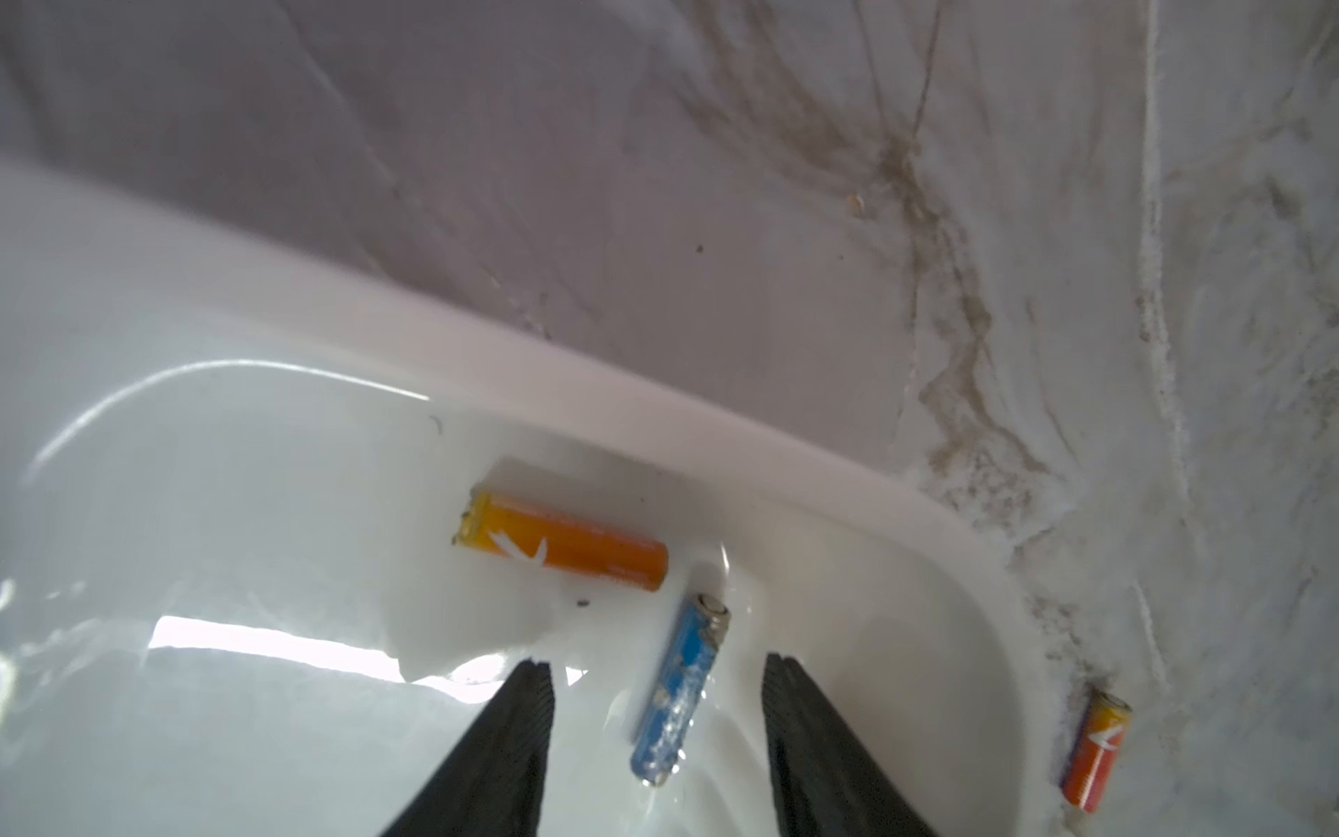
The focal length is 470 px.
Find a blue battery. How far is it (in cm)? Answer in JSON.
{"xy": [681, 688], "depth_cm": 11.4}
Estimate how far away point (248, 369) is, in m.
0.080
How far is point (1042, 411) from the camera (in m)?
0.146
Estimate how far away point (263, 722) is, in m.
0.091
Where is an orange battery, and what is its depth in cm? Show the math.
Location: (565, 548)
Endpoints: (462, 515), (668, 566)
Size in pixels = √((668 - 462)² + (566 - 515)²) = 212 px
Actual size ≈ 4.5 cm
Distance = focal length · actual size / size in pixels = 470 · 4.5 / 212 = 10.0 cm
